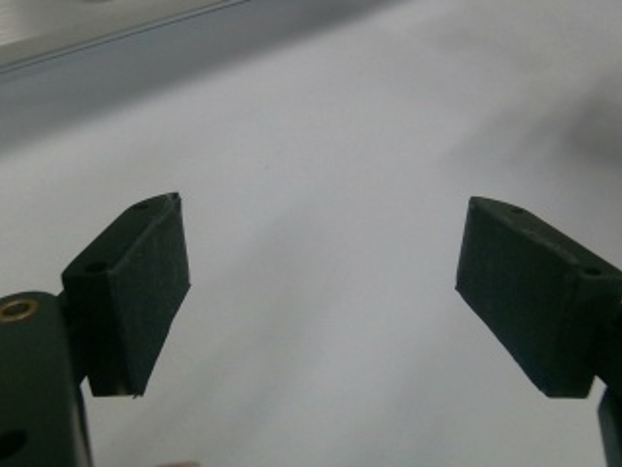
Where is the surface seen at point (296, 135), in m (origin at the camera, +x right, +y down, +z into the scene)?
(-0.008, -0.052, 0.222)

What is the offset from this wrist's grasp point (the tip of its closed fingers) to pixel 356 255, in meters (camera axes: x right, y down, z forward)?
(0.015, 0.004, 0.079)

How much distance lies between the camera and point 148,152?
19.0 centimetres

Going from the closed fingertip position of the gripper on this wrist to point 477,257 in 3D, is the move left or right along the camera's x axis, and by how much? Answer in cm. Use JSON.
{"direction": "right", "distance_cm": 3.4}

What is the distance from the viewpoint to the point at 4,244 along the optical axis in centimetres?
15.1

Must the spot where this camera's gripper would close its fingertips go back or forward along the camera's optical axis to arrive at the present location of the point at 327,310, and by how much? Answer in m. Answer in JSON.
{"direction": "forward", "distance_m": 0.060}

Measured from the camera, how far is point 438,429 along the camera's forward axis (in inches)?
6.30

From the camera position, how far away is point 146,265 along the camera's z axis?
8.2cm

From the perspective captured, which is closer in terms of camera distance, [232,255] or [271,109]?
[232,255]

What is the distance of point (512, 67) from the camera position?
31.7 cm

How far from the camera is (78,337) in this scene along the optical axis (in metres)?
0.074

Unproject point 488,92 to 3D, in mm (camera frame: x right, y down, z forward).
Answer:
(121, -96, 291)

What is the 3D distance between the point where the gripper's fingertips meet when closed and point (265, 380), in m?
0.064

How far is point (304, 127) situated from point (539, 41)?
24.9cm

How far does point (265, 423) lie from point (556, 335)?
0.100m

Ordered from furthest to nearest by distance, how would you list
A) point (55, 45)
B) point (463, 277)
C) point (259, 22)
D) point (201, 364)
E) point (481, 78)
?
point (481, 78) > point (259, 22) > point (55, 45) > point (201, 364) > point (463, 277)

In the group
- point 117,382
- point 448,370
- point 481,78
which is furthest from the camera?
point 481,78

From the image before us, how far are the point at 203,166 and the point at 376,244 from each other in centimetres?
8.9

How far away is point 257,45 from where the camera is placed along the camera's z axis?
9.89 inches

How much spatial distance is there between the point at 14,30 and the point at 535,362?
0.790 ft

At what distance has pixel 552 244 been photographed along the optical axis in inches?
3.23

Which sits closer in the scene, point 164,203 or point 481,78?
point 164,203

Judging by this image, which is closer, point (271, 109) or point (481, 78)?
point (271, 109)

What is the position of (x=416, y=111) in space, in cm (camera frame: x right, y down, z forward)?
(6.5, -7.4, 26.0)

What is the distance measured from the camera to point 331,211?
20.1 cm

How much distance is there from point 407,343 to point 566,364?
3.83 inches

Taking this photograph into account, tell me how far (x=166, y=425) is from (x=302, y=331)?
5.8cm
